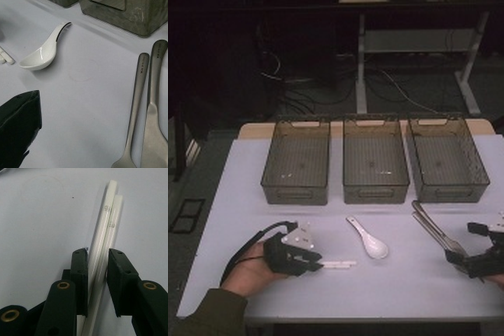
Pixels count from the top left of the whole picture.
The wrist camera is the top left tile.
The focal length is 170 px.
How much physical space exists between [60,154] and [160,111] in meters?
0.101

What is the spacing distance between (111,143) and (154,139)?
0.038 m

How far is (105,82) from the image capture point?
7.57 inches

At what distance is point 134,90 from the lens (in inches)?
6.83

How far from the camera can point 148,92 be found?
0.167 m

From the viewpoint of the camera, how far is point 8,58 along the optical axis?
270 mm

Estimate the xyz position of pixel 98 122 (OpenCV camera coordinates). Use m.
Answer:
(0.015, 0.038, 0.162)

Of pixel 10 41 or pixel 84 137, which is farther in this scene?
pixel 10 41

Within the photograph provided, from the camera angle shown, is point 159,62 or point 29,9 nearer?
point 159,62

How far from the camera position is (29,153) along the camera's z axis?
0.523 ft

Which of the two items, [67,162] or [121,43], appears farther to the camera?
[121,43]

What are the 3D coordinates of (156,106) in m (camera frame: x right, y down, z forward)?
(0.071, 0.022, 0.155)

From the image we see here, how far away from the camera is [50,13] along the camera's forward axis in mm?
343

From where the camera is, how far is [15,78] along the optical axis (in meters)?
0.236

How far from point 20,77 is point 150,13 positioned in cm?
18.8

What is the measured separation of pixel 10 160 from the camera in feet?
0.214

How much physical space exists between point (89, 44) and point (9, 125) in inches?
7.86
